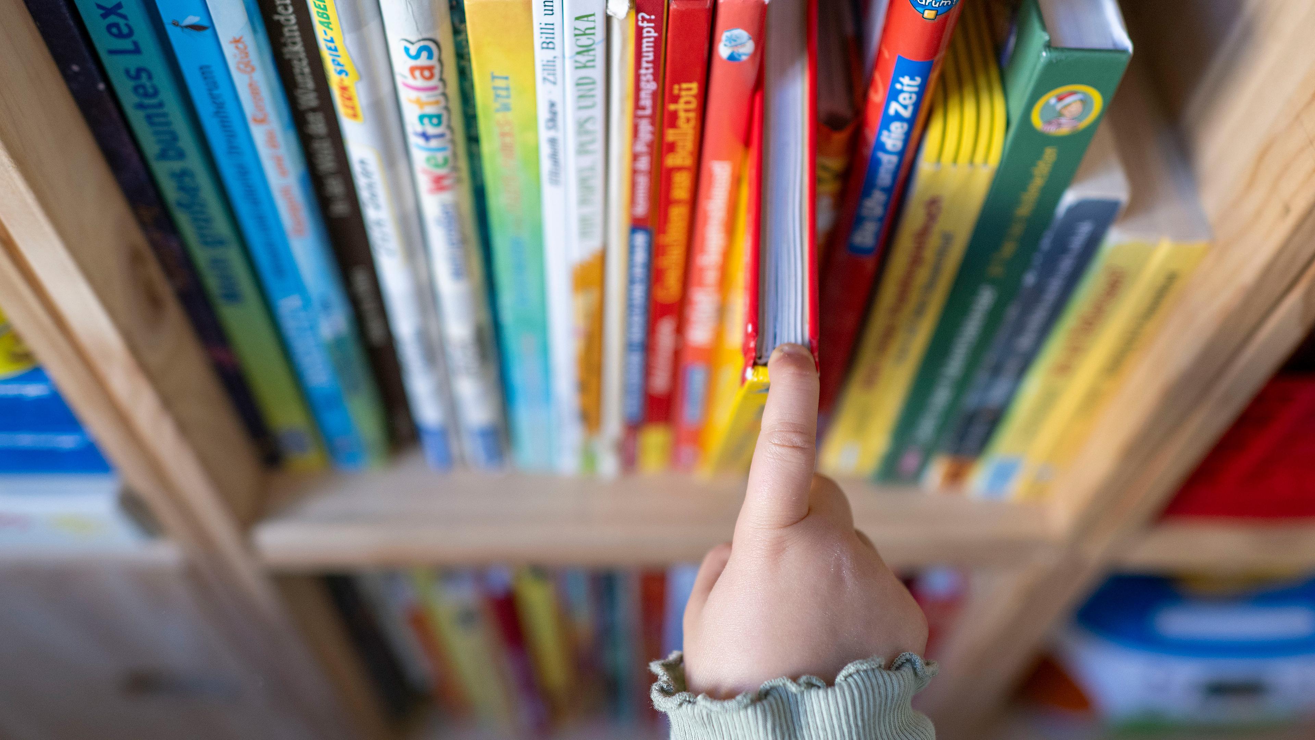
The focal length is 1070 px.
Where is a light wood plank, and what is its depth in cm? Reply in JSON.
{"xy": [596, 519], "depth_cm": 50.2}
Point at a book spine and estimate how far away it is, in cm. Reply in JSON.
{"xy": [1000, 245], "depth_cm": 40.3}
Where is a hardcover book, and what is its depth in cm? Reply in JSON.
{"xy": [1036, 304], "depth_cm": 42.5}
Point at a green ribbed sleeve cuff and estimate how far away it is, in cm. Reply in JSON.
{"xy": [801, 705], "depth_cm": 32.2}
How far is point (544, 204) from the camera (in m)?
0.39
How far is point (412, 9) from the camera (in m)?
0.33
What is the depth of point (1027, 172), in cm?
37.6
